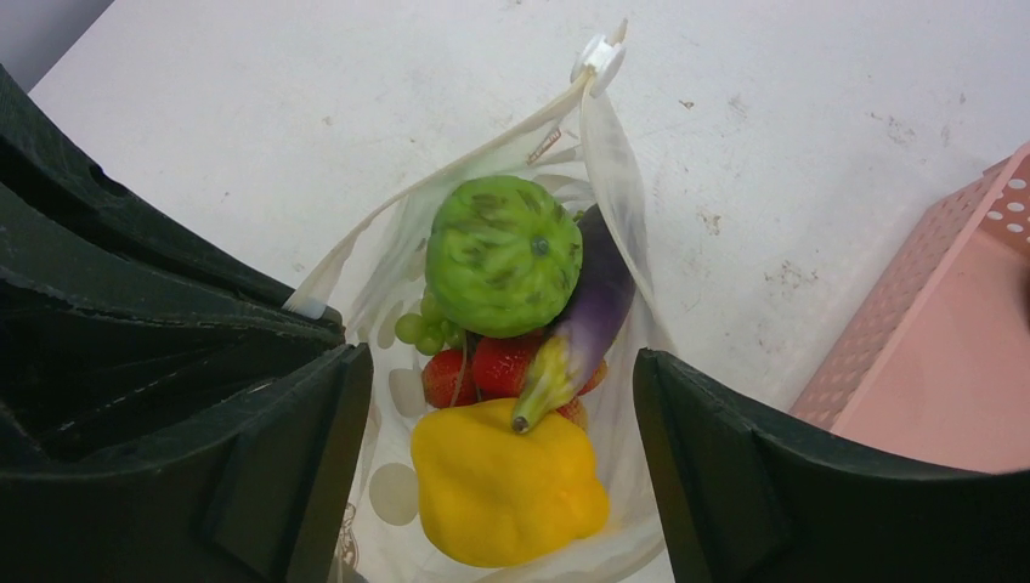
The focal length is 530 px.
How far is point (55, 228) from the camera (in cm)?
10.3
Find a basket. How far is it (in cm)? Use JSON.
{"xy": [917, 389], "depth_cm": 35.9}
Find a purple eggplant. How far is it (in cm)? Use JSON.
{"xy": [588, 322], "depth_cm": 24.5}
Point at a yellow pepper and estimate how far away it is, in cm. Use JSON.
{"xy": [513, 498], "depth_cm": 20.1}
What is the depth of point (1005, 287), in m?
0.366
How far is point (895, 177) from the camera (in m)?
0.386
